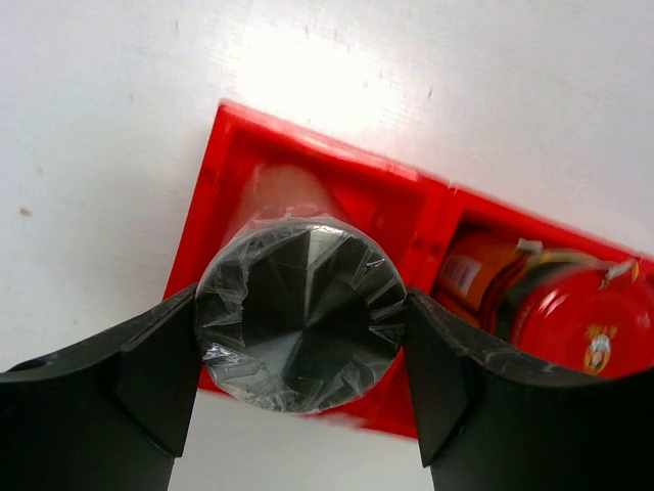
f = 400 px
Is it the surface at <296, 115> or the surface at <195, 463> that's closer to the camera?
The surface at <296, 115>.
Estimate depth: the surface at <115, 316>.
Roughly 27.8 cm.
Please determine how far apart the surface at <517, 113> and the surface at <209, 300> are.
Roughly 26.0 cm.
